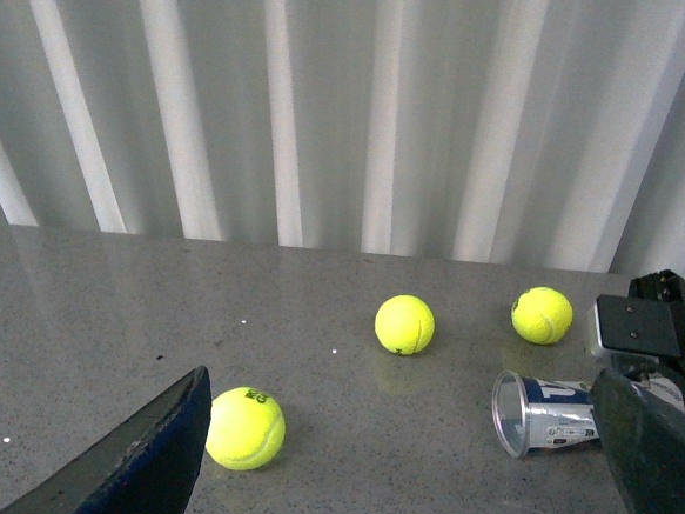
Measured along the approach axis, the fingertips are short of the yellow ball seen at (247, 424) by 18.6 cm.
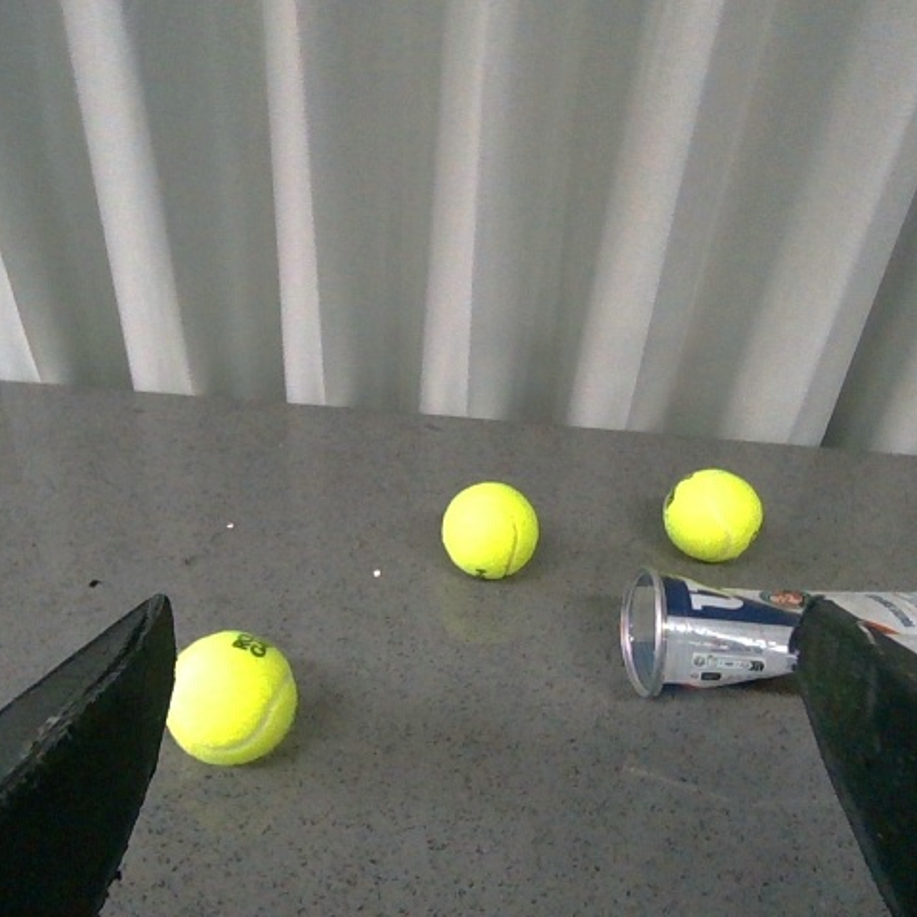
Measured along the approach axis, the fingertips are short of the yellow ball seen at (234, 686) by 18.8 cm.
